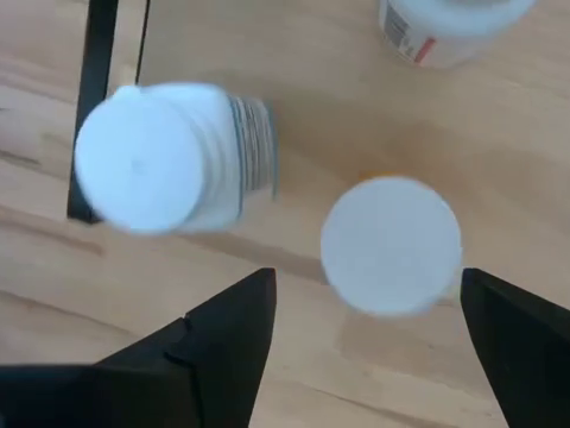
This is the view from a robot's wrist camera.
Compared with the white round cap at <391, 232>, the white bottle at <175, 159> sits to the left in the photo.
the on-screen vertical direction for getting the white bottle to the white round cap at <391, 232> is down
